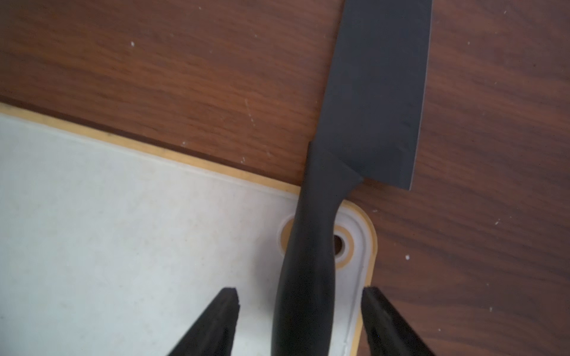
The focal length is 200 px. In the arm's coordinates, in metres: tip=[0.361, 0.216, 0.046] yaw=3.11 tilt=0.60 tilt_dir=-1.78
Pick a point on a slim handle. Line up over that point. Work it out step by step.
Slim handle: pixel (305, 289)
Going straight down, the gripper lands at: (289, 282)
Error right in the picture ~ 0.009 m
Error up in the picture ~ -0.003 m
Picture right, in the arm's axes = (cos(yaw), sin(yaw)) = (cos(3.11), sin(3.11)) = (-1.000, 0.032)
Picture up, in the arm's axes = (-sin(yaw), cos(yaw)) = (-0.032, -1.000)
Move = error right * picture right + error up * picture up = 0.009 * (-1.000, 0.032) + (-0.003) * (-0.032, -1.000) = (-0.009, 0.003) m
New position = tip + move = (0.361, 0.216) + (-0.009, 0.003) = (0.352, 0.219) m
Length of the move = sqrt((-0.009)**2 + 0.003**2) = 0.009 m
Already lined up (within 0.02 m)? 0.009 < 0.02, so yes
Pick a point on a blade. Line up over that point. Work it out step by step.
Blade: pixel (373, 103)
Going straight down, the gripper lands at: (289, 282)
Error right in the picture ~ 0.057 m
Error up in the picture ~ 0.103 m
Picture right, in the arm's axes = (cos(yaw), sin(yaw)) = (cos(3.11), sin(3.11)) = (-1.000, 0.032)
Picture up, in the arm's axes = (-sin(yaw), cos(yaw)) = (-0.032, -1.000)
Move = error right * picture right + error up * picture up = 0.057 * (-1.000, 0.032) + 0.103 * (-0.032, -1.000) = (-0.060, -0.101) m
New position = tip + move = (0.361, 0.216) + (-0.060, -0.101) = (0.301, 0.115) m
Length of the move = sqrt((-0.060)**2 + (-0.101)**2) = 0.117 m
Already lined up (within 0.02 m)? 0.117 >= 0.02, so no
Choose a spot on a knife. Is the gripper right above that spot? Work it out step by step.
Knife: pixel (363, 144)
Going straight down, the gripper lands at: (289, 282)
Error right in the picture ~ 0.050 m
Error up in the picture ~ 0.077 m
Picture right, in the arm's axes = (cos(yaw), sin(yaw)) = (cos(3.11), sin(3.11)) = (-1.000, 0.032)
Picture up, in the arm's axes = (-sin(yaw), cos(yaw)) = (-0.032, -1.000)
Move = error right * picture right + error up * picture up = 0.050 * (-1.000, 0.032) + 0.077 * (-0.032, -1.000) = (-0.052, -0.075) m
New position = tip + move = (0.361, 0.216) + (-0.052, -0.075) = (0.309, 0.141) m
Length of the move = sqrt((-0.052)**2 + (-0.075)**2) = 0.091 m
Lined up (within 0.02 m)? 0.091 >= 0.02, so no
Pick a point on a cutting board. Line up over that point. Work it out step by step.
Cutting board: pixel (135, 226)
Going straight down, the gripper lands at: (289, 282)
Error right in the picture ~ -0.085 m
Error up in the picture ~ 0.027 m
Picture right, in the arm's axes = (cos(yaw), sin(yaw)) = (cos(3.11), sin(3.11)) = (-1.000, 0.032)
Picture up, in the arm's axes = (-sin(yaw), cos(yaw)) = (-0.032, -1.000)
Move = error right * picture right + error up * picture up = -0.085 * (-1.000, 0.032) + 0.027 * (-0.032, -1.000) = (0.084, -0.030) m
New position = tip + move = (0.361, 0.216) + (0.084, -0.030) = (0.445, 0.186) m
Length of the move = sqrt(0.084**2 + (-0.030)**2) = 0.089 m
Already lined up (within 0.02 m)? 0.089 >= 0.02, so no
